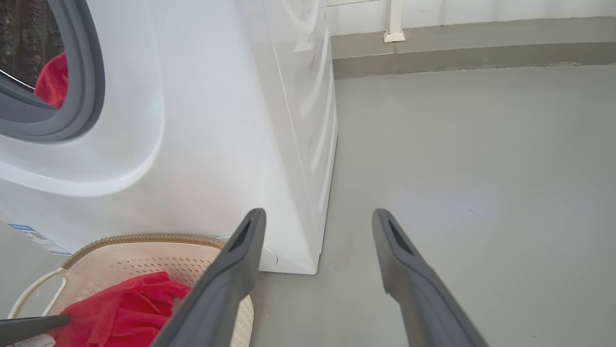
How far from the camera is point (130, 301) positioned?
353 millimetres

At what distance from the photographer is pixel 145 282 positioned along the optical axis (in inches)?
14.86

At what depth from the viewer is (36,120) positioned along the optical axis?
1.067 ft

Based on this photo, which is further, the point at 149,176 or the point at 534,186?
the point at 534,186

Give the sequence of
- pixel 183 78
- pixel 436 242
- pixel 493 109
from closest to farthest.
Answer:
pixel 183 78 → pixel 436 242 → pixel 493 109

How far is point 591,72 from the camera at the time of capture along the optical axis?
0.84 metres

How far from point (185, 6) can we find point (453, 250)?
51.5 centimetres

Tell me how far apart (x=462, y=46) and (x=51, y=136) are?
1.11m

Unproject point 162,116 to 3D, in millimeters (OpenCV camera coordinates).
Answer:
(-138, -54, 260)

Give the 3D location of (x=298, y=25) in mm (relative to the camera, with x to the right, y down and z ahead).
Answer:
(-11, -171, 323)

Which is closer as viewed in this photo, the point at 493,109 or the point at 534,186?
the point at 534,186

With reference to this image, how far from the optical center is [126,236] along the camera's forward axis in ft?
1.36

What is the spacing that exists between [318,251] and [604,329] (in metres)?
0.43

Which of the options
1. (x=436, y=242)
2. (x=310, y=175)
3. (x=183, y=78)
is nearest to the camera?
(x=183, y=78)

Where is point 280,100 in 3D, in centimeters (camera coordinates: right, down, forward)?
(-2.6, -6.8, 25.5)

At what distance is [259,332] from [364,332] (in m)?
0.17

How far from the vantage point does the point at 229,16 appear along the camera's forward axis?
0.19 metres

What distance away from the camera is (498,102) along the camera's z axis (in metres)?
0.79

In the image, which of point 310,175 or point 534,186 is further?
point 534,186

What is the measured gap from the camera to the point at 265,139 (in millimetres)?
256

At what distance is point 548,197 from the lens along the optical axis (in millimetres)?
524

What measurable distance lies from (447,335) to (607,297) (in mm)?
552

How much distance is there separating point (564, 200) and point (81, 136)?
812 millimetres
